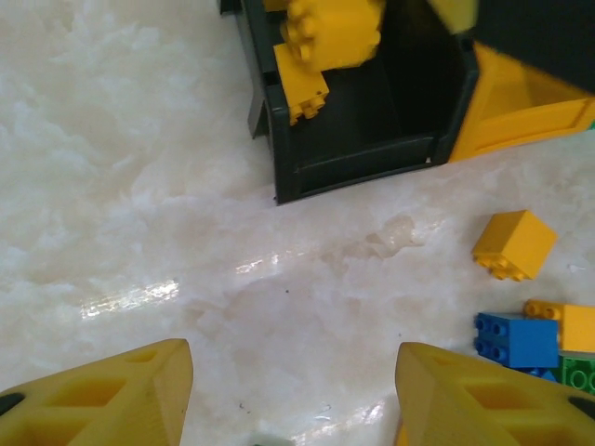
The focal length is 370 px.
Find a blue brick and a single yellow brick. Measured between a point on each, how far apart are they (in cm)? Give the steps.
Blue brick: pixel (521, 339), depth ≈ 24.4 cm
Single yellow brick: pixel (514, 243), depth ≈ 25.0 cm
Difference across the image ≈ 6.4 cm
Depth difference = 25.0 − 24.4 = 0.6 cm
Distance = √(difference across the image² + depth difference²) = √(6.4² + 0.6²) = 6.4 cm
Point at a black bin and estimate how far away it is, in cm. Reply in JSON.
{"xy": [363, 163], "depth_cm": 22.4}
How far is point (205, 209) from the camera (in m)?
0.24
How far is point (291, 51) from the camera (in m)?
0.22
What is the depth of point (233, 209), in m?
0.25
